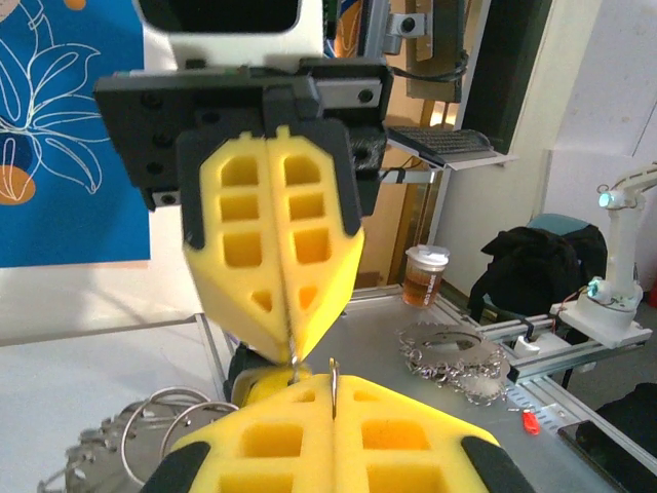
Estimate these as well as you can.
Q1. i need the depth for the surface at (x=171, y=175)
A1. 15 centimetres

Q2. Distance of the surface at (x=84, y=128) from the lens?
A2. 61 centimetres

Q3. Work out whether the surface at (x=572, y=275) or the surface at (x=541, y=160) is the more distant one.
A3. The surface at (x=541, y=160)

Q4. Check: the surface at (x=555, y=340) nearer than 40 centimetres to camera? Reply YES or NO.
A4. NO

